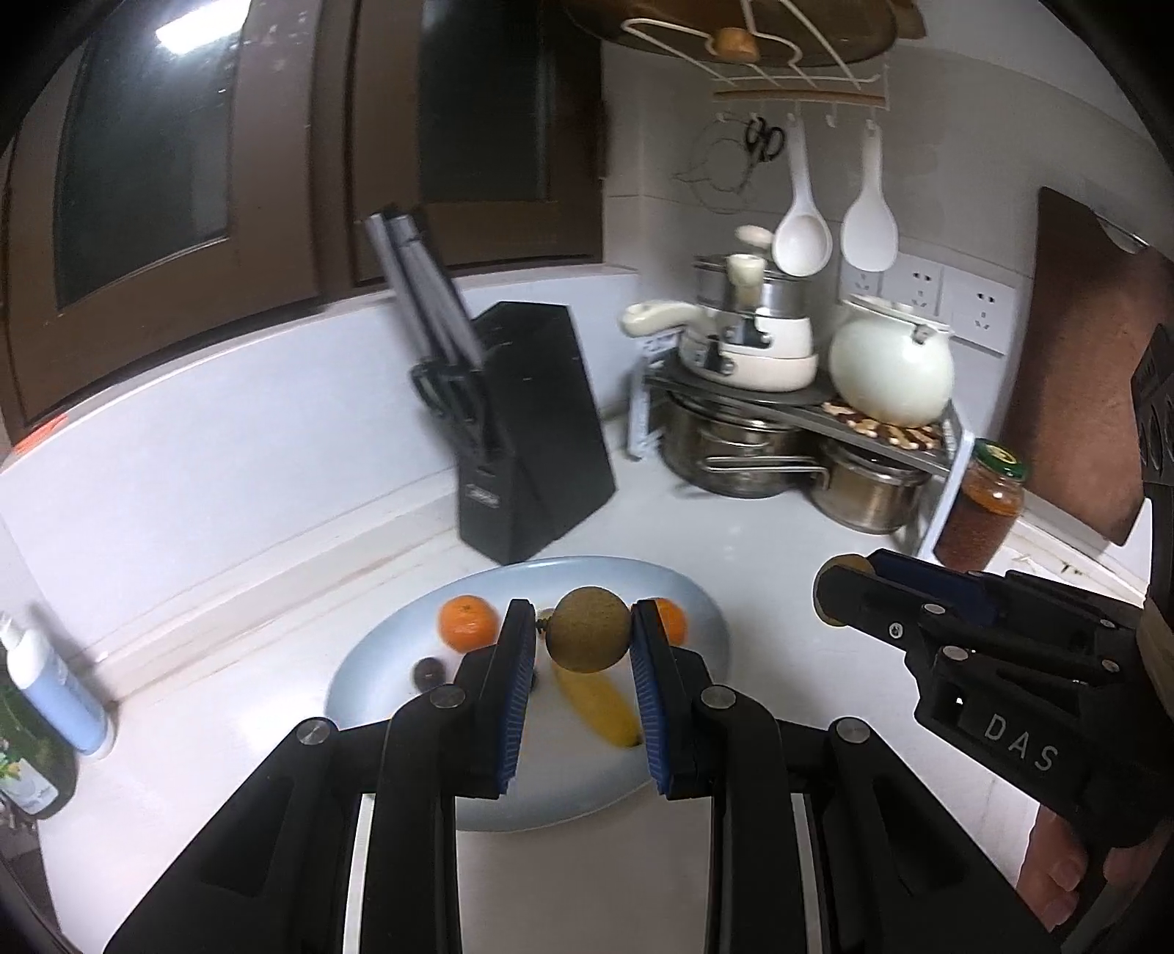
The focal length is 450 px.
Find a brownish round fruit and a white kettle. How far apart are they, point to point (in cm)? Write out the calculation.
Brownish round fruit: at (588, 624), depth: about 11.1 cm
White kettle: at (890, 362), depth: about 37.3 cm
Gap across the image: about 36.2 cm
Depth gap = 37.3 - 11.1 = 26.2 cm
Straight-line distance = sqrt(gap across the image^2 + depth gap^2) = sqrt(36.2^2 + 26.2^2) = 44.7 cm
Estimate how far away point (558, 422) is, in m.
0.395
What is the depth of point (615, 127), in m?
0.461
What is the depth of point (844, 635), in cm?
34.0
